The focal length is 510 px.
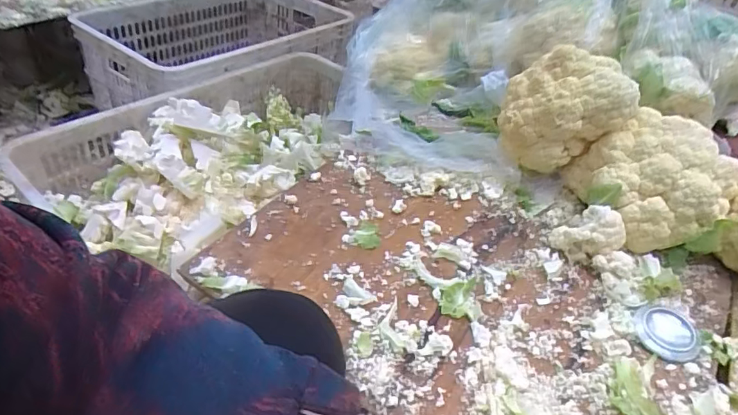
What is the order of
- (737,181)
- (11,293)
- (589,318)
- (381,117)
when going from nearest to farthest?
(11,293) → (589,318) → (737,181) → (381,117)

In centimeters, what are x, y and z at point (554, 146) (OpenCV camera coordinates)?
(23.9, -7.8, 65.1)

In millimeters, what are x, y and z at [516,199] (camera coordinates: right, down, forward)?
(201, -11, 687)

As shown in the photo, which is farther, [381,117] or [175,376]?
[381,117]

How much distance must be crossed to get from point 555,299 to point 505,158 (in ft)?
0.696

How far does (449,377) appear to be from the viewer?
1.535ft

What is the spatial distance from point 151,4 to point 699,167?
3.524 ft

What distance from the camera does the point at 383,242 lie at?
59.5cm

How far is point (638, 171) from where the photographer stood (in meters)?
0.597

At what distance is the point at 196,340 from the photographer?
0.862 ft

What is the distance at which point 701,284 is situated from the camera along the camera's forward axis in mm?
599

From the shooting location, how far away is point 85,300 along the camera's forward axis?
0.242m

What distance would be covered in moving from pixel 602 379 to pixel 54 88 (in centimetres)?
136.4

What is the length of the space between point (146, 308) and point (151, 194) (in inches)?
20.15

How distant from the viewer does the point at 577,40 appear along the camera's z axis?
742 mm

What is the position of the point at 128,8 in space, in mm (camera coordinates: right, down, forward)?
(-518, -429, 1078)

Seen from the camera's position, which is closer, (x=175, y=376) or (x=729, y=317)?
(x=175, y=376)

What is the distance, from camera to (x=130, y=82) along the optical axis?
95.9 centimetres

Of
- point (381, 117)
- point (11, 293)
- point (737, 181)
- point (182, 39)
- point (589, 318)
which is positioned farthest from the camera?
point (182, 39)

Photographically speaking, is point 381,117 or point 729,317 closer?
point 729,317

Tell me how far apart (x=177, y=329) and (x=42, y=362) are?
0.060m

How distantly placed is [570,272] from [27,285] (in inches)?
20.88

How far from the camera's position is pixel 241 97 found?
96.7 cm
